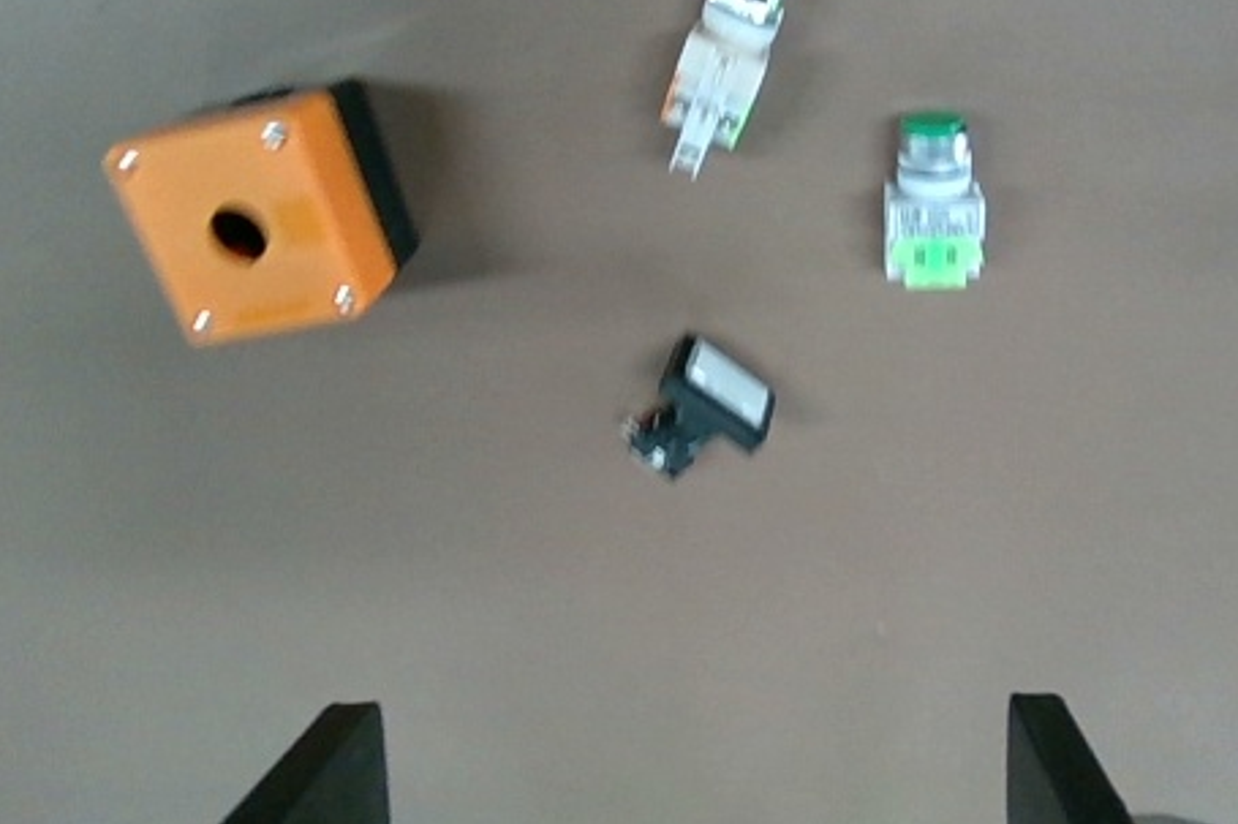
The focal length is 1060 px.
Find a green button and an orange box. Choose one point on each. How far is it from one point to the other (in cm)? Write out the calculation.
Green button: at (934, 197), depth ~ 40.3 cm
Orange box: at (262, 208), depth ~ 37.4 cm
Offset across the image ~ 24.4 cm
Depth offset = 40.3 - 37.4 = 2.9 cm
Distance = sqrt(offset across the image**2 + depth offset**2) = sqrt(24.4**2 + 2.9**2) = 24.6 cm
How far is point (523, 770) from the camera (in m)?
0.581
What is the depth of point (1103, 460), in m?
0.482
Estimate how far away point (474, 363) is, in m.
0.471
